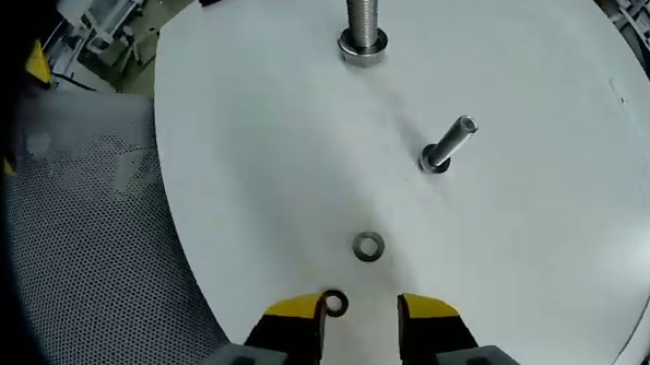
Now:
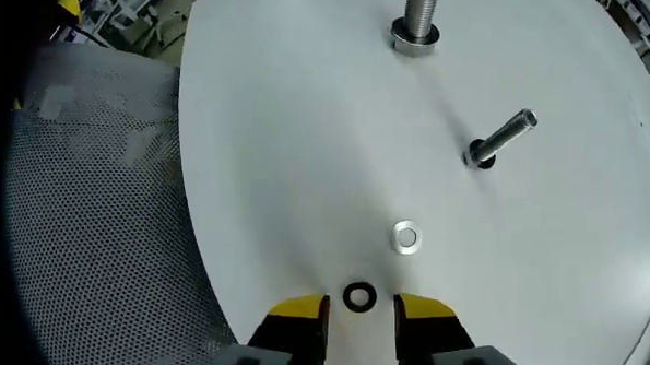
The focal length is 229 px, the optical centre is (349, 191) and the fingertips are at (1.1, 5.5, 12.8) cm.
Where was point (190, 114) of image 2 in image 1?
[167, 139]
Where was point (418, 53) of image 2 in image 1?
[368, 62]
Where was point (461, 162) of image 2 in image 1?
[417, 168]
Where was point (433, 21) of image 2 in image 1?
[379, 27]
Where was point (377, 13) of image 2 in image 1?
[330, 24]
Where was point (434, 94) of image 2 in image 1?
[386, 102]
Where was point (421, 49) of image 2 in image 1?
[370, 59]
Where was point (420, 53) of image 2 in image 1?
[369, 62]
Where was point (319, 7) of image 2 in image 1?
[275, 25]
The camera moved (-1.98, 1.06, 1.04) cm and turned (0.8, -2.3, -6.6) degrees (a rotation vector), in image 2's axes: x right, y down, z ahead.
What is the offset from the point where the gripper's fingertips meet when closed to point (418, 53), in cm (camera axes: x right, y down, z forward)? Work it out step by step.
In image 1: (368, 62)
Lens distortion: too large to triangulate
Depth ≈ 13.8 cm
Right of the camera ≈ 5.0 cm
Down from the camera ≈ -10.1 cm
From the fingertips = (right, down, depth) - fingertips = (5.0, -10.1, 13.8) - (1.1, 5.5, 12.8) = (3.9, -15.6, 1.0) cm
Would closing now pinch that exact spot? no
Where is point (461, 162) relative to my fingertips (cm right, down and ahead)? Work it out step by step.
In image 1: (417, 168)
Lens distortion: too large to triangulate
Depth ≈ 13.3 cm
Right of the camera ≈ 7.1 cm
Down from the camera ≈ -1.9 cm
From the fingertips = (right, down, depth) - fingertips = (7.1, -1.9, 13.3) - (1.1, 5.5, 12.8) = (6.0, -7.4, 0.5) cm
Would closing now pinch that exact spot? no
